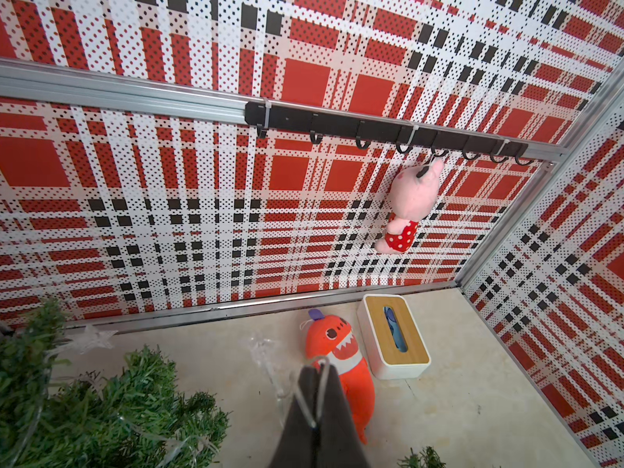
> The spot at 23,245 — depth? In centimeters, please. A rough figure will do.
43 centimeters
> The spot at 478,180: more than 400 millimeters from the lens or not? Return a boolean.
true
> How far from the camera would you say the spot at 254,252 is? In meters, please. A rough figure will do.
0.61 meters
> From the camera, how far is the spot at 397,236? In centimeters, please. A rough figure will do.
55 centimeters
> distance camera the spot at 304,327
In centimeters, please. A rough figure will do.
62 centimeters
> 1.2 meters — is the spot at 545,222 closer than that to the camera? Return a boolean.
true
